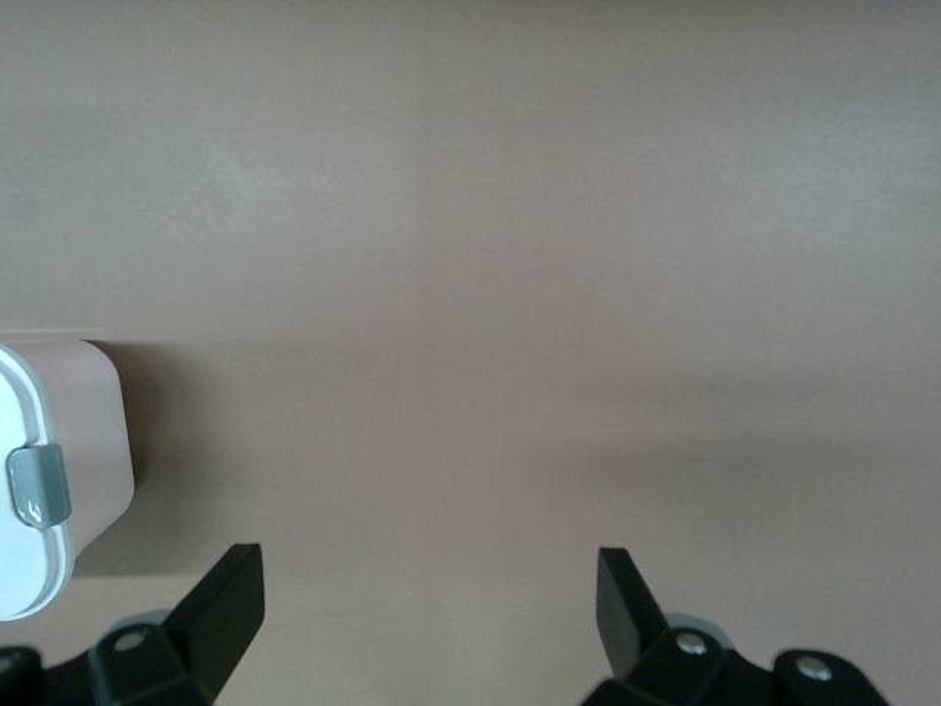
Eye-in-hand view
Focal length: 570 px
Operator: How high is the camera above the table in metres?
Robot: 0.557
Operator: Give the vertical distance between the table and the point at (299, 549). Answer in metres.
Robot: 0.000
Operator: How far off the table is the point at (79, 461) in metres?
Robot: 0.104
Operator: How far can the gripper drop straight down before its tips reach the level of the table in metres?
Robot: 0.406
